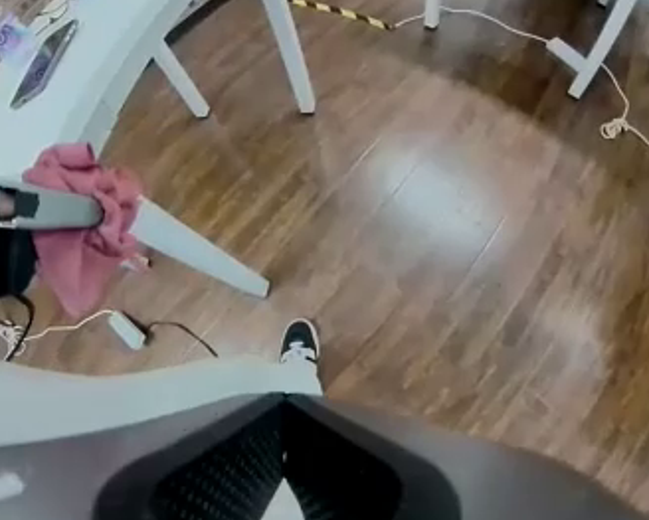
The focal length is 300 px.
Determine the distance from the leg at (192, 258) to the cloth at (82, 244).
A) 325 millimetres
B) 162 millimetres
A)
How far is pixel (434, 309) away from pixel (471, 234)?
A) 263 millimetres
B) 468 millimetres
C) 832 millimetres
A)
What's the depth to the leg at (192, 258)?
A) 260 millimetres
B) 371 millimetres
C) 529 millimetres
C)
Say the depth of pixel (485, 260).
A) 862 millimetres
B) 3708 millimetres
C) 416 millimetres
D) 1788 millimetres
A)
